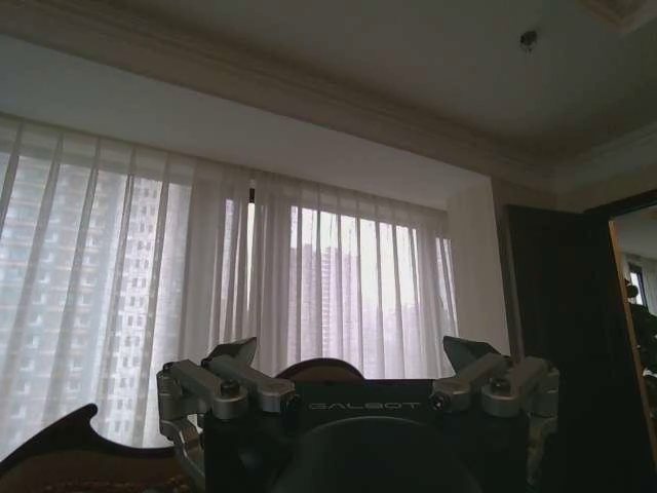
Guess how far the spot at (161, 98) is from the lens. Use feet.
About 6.0 feet
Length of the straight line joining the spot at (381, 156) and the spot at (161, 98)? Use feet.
About 3.9 feet
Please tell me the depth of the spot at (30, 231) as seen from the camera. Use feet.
About 6.8 feet
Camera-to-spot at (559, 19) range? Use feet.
About 5.5 feet
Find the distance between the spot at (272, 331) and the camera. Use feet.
About 8.6 feet
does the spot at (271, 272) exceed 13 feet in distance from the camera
No
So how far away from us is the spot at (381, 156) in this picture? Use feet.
About 7.8 feet
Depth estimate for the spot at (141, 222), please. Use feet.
About 7.7 feet
